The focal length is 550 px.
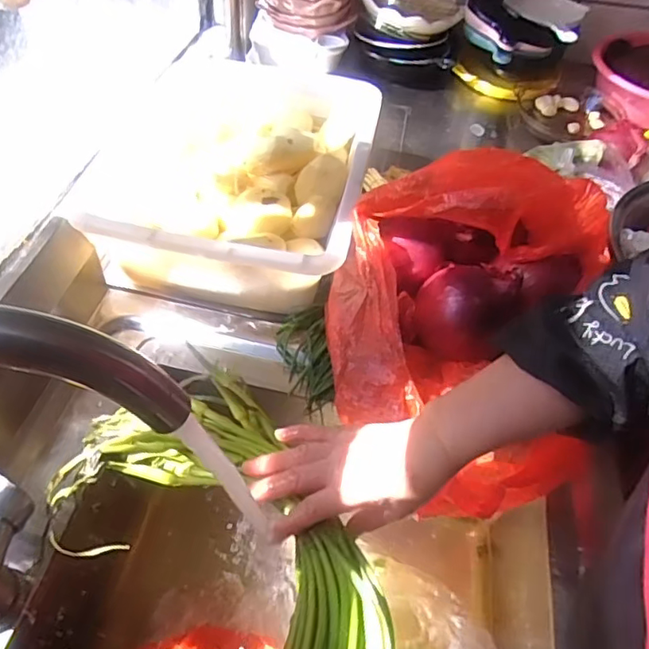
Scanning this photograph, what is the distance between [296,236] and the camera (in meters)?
0.593

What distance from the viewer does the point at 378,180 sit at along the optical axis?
0.764m

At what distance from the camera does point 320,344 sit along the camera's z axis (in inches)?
22.64

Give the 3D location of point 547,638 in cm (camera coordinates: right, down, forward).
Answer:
(17.9, 25.3, 48.6)

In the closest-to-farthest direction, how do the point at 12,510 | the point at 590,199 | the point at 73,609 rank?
the point at 12,510 < the point at 73,609 < the point at 590,199

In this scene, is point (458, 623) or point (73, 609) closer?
point (73, 609)

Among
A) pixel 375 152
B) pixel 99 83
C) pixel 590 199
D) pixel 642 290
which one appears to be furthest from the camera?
pixel 99 83

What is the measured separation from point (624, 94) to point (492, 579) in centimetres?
71.5

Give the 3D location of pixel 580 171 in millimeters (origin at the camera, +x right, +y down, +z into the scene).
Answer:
(315, -191, 693)

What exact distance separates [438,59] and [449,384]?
60.8cm

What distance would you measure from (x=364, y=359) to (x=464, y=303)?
0.109 meters

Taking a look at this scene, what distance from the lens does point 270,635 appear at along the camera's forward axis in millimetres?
593

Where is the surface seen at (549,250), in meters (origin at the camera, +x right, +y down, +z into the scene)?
(0.225, -0.076, 0.569)

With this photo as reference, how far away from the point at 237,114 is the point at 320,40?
0.221 meters

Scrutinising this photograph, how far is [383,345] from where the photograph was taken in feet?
1.761

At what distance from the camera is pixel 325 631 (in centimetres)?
39.0

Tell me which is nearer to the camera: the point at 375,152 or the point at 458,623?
the point at 458,623

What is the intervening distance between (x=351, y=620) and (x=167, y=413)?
0.741 feet

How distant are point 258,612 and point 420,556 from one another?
202 millimetres

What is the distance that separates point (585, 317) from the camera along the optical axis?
395 millimetres

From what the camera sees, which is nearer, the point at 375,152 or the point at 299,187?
the point at 299,187

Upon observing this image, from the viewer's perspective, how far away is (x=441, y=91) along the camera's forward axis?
0.937 metres

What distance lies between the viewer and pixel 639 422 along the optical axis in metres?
0.385
